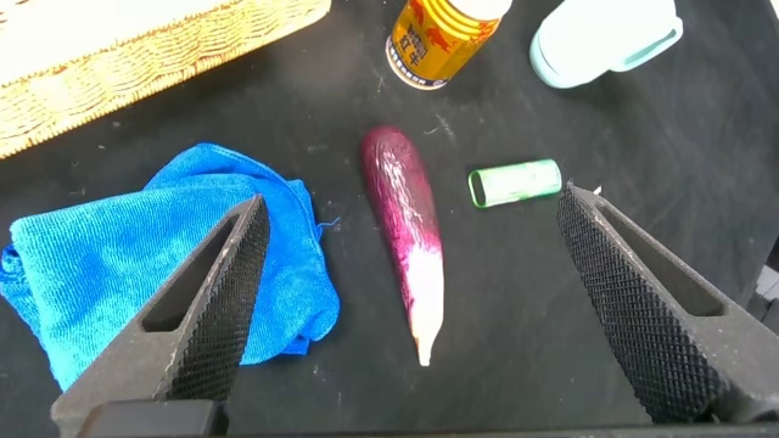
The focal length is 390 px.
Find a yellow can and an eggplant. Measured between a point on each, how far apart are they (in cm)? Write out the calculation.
Yellow can: at (440, 35), depth: about 28.2 cm
Eggplant: at (408, 231), depth: about 26.9 cm
Difference across the image: about 14.3 cm
Depth difference = 28.2 - 26.9 = 1.3 cm
Total distance = sqrt(difference across the image^2 + depth difference^2) = sqrt(14.3^2 + 1.3^2) = 14.4 cm
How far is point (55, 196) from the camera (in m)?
0.23
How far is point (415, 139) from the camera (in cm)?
32.5
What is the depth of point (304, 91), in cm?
30.1
